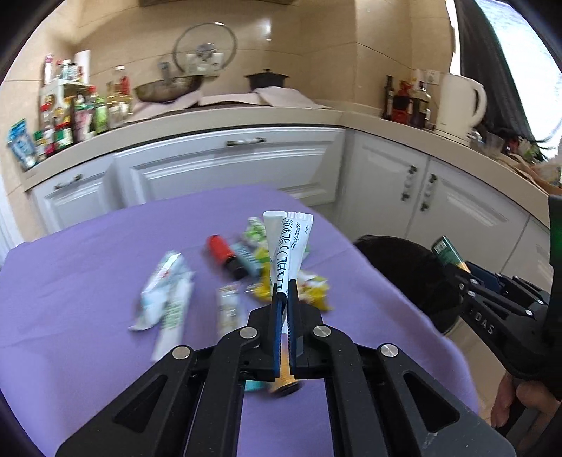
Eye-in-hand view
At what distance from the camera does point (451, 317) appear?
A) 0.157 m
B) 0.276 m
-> B
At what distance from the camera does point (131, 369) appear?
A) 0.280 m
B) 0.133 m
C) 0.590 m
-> B
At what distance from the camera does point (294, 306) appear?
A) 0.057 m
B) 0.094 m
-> B
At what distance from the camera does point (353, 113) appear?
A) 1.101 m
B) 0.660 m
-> B
